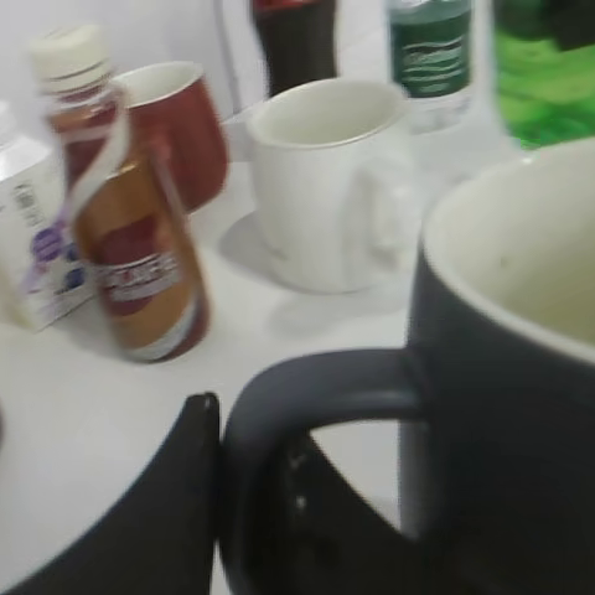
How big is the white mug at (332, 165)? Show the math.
Real size ≈ 11.7 cm
Edges: (322, 81), (347, 290)
Size in the image = √((347 - 322)² + (290 - 81)²) = 210 px
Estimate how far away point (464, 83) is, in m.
0.434
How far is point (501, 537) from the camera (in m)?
0.089
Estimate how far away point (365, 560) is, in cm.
6.7
